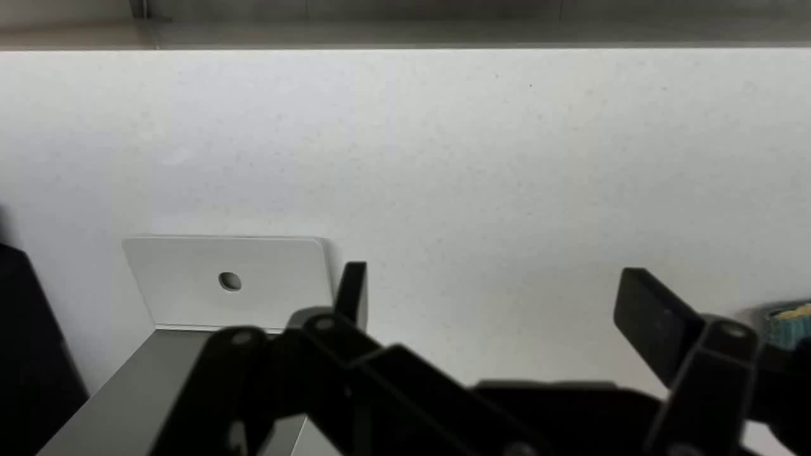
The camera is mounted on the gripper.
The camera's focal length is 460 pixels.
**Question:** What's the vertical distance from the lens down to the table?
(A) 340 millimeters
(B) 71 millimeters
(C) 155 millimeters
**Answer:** A

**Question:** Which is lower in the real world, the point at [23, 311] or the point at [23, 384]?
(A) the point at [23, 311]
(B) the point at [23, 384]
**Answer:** A

